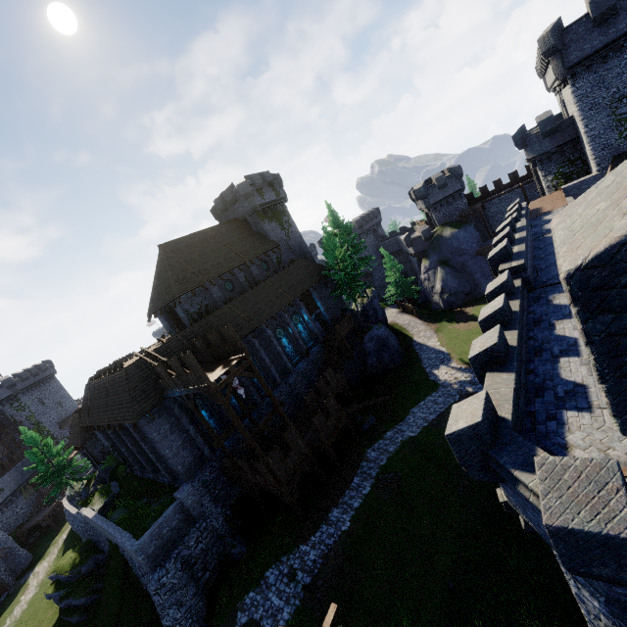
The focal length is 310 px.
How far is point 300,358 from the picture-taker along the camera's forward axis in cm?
3303

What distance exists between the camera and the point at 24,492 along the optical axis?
4922 cm

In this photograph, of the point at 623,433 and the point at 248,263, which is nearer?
the point at 623,433

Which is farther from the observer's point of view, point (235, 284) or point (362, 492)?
point (235, 284)

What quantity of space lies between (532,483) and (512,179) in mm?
49731

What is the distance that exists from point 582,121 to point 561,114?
15.3 meters

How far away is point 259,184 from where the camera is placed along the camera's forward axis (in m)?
38.4

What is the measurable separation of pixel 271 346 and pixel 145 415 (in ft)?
41.3

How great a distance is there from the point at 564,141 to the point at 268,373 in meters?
37.9

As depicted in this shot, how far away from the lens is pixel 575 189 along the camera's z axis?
29.9 meters

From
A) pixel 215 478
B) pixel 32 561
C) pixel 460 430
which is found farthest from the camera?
pixel 32 561

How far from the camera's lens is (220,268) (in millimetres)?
32312

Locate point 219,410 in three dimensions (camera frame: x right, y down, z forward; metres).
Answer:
(-7.57, 7.89, 25.36)

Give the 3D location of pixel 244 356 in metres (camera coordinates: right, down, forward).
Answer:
(-4.37, 2.70, 19.84)

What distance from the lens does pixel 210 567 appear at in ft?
66.3

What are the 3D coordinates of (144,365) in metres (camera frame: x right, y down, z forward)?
(-12.52, 3.88, 23.22)

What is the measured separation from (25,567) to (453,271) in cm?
6933

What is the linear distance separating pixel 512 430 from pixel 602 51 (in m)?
34.0

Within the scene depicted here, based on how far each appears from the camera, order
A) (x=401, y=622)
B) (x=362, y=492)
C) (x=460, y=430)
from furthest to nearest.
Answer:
(x=362, y=492) → (x=401, y=622) → (x=460, y=430)

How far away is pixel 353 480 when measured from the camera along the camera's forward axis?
22156mm

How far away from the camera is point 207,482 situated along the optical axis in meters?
22.5

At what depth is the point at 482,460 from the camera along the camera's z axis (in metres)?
9.09
